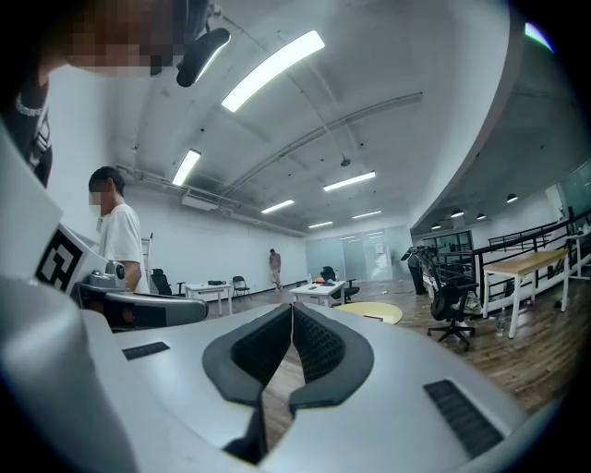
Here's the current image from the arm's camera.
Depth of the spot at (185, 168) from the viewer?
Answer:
Its depth is about 200.1 cm.
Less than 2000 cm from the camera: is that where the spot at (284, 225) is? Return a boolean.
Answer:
true
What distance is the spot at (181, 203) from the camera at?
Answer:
I'd estimate 346.1 cm.
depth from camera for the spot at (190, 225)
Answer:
It's roughly 362.4 cm from the lens.
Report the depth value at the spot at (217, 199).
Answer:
Somewhere near 376.4 cm.
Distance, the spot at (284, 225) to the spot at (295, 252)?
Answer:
Somewhere around 161.2 cm.
